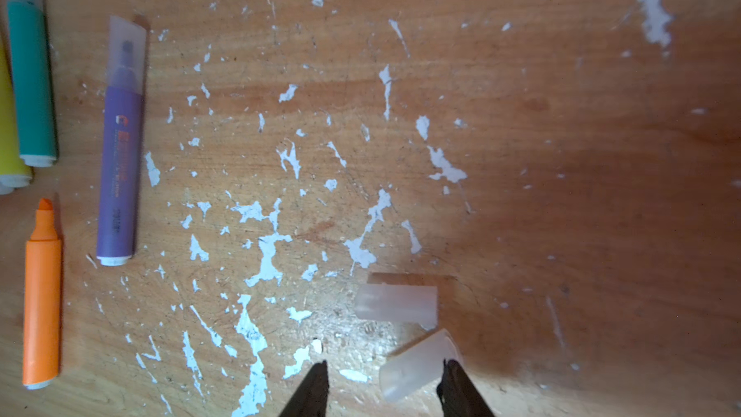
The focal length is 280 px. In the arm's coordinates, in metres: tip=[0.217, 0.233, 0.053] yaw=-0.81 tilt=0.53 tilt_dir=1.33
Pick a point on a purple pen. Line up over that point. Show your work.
Purple pen: pixel (119, 167)
Going straight down, the gripper lands at: (407, 329)
Error right in the image ~ -0.169 m
Error up in the image ~ 0.076 m
Image right, in the arm's axes = (cos(yaw), sin(yaw)) = (cos(-0.81), sin(-0.81)) = (0.689, -0.724)
Image up, in the arm's axes = (-sin(yaw), cos(yaw)) = (0.724, 0.689)
Move = error right * image right + error up * image up = -0.169 * (0.689, -0.724) + 0.076 * (0.724, 0.689) = (-0.061, 0.175) m
Goal = tip + move = (0.217, 0.233) + (-0.061, 0.175) = (0.156, 0.408) m
Length of the move = sqrt((-0.061)**2 + 0.175**2) = 0.185 m
Lined up before moving (within 0.02 m)? 0.185 >= 0.02, so no
